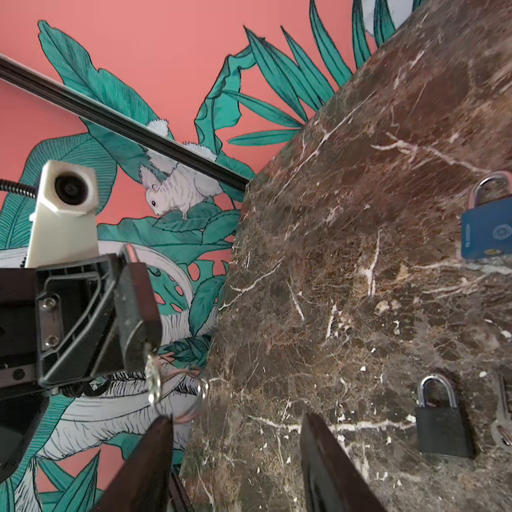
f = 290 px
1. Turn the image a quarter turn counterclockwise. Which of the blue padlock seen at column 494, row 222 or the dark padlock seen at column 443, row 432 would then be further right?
the dark padlock
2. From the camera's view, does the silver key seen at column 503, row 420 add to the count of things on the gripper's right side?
yes
